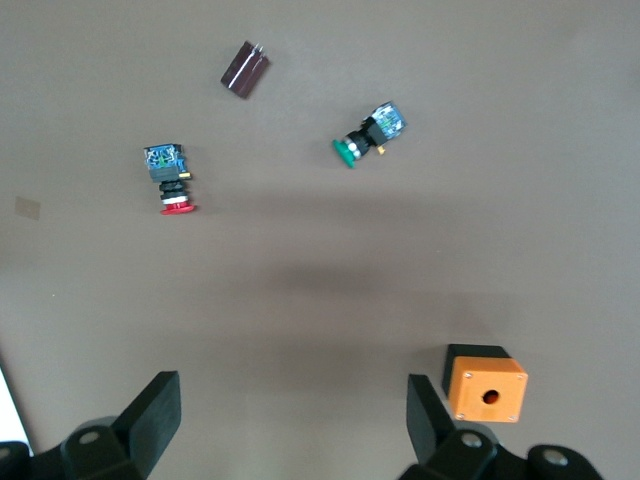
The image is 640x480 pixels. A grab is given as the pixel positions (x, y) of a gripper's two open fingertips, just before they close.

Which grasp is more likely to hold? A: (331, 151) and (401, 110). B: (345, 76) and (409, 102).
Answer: A

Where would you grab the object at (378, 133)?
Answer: [[355, 114], [385, 160]]

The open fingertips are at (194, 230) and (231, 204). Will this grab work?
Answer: No

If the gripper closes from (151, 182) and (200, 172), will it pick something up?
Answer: Yes

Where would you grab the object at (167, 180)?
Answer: [[142, 157], [205, 201]]

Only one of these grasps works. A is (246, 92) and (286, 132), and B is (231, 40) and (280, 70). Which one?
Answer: B

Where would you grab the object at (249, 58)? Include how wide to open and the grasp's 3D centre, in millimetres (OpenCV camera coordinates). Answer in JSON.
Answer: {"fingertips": [[227, 56], [266, 86]], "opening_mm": 52, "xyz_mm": [-83, -187, 425]}

